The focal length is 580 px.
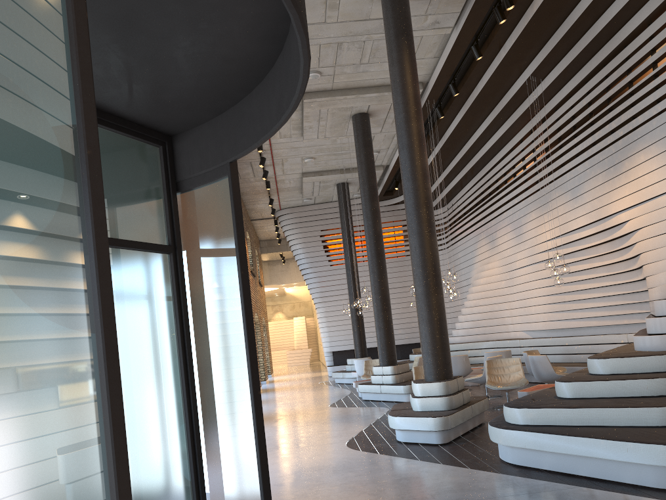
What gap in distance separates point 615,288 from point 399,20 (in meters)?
6.01

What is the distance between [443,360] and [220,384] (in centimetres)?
464

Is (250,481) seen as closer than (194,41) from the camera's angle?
No

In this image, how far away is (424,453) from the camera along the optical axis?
636 cm

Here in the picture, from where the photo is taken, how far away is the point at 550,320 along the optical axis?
13.1 m

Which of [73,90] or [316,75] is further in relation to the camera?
[316,75]

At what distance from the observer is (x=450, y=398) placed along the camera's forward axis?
709cm

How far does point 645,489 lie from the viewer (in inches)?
170

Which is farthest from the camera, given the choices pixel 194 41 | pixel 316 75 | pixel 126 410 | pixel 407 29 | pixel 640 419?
pixel 316 75

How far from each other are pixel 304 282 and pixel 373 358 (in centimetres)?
1321

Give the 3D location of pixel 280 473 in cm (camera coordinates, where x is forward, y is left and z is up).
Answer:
(609, 57, -243)

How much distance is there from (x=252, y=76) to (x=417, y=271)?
16.6ft

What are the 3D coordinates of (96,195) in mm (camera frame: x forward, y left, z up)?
(975, 395, 90)

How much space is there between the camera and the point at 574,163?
34.5 ft

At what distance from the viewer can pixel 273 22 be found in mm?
2481

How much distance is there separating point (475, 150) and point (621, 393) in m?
9.97

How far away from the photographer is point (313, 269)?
20710mm

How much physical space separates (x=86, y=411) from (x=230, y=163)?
2.49 meters

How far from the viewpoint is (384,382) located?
11571 mm

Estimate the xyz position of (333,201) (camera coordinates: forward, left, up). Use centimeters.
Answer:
(2063, -2, 168)

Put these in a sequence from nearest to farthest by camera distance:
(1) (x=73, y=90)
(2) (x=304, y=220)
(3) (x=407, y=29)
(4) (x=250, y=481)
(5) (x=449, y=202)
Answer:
(1) (x=73, y=90)
(4) (x=250, y=481)
(3) (x=407, y=29)
(5) (x=449, y=202)
(2) (x=304, y=220)

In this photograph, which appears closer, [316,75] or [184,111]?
[184,111]

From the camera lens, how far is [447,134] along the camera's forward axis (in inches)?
550
